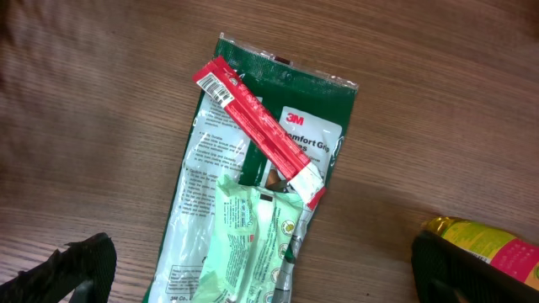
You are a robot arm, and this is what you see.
Which word, right or left, makes 'the small bottle at [511, 255] is not to the ___ of the gripper' true from the camera's view?

Left.

Relative to the gripper in the camera image, which side does the small bottle at [511, 255] leave unoccupied, right or left?

Left.

